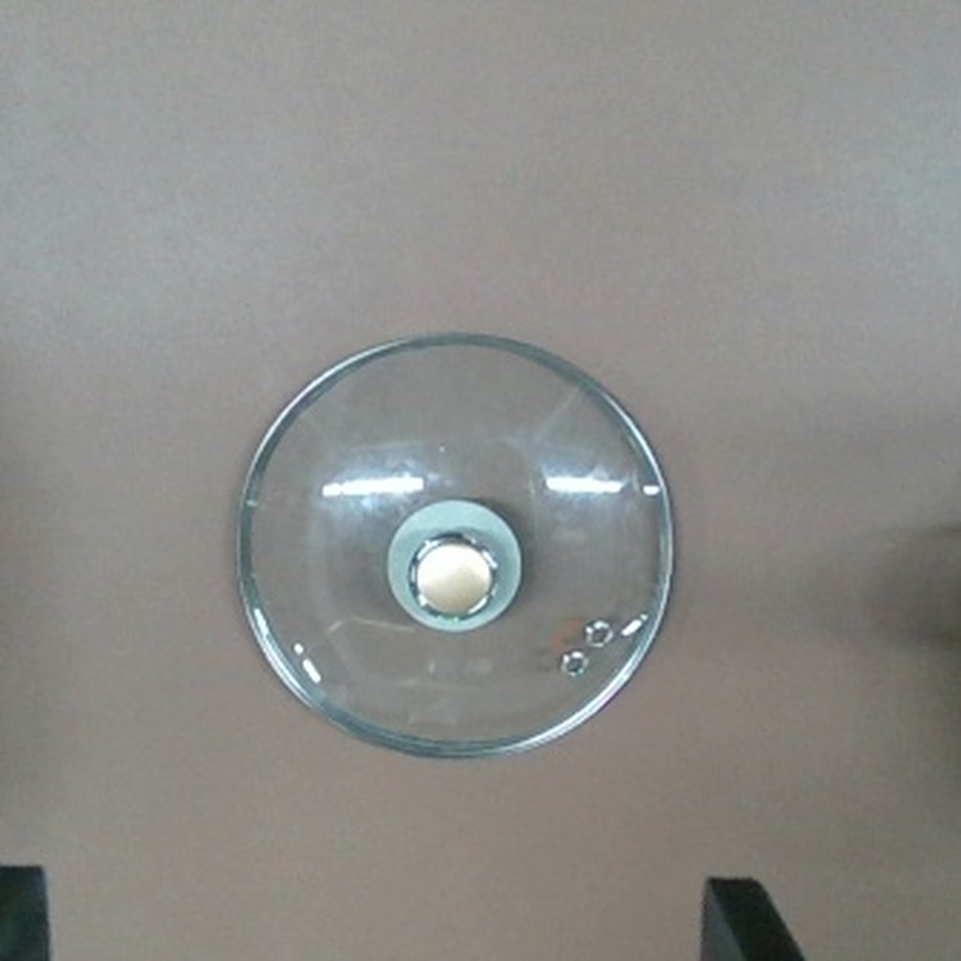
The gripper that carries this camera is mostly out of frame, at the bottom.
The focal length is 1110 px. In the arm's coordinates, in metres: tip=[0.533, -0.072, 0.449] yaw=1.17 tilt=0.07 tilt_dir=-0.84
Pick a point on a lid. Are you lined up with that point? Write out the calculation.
Lid: at (453, 507)
Where the gripper would land: (450, 519)
Error right in the picture ≈ 0.001 m
Error up in the picture ≈ 0.005 m
Picture right, in the arm's axes = (cos(yaw), sin(yaw)) = (cos(1.17), sin(1.17)) = (0.390, 0.921)
Picture up, in the arm's axes = (-sin(yaw), cos(yaw)) = (-0.921, 0.390)
Move = error right · picture right + error up · picture up = 0.001 · (0.390, 0.921) + 0.005 · (-0.921, 0.390) = (-0.004, 0.003) m
Goal = tip + move = (0.533, -0.072) + (-0.004, 0.003) = (0.529, -0.069) m
Length of the move = √((-0.004)² + 0.003²) = 0.005 m
Lined up (within 0.02 m)? 0.005 < 0.02, so yes
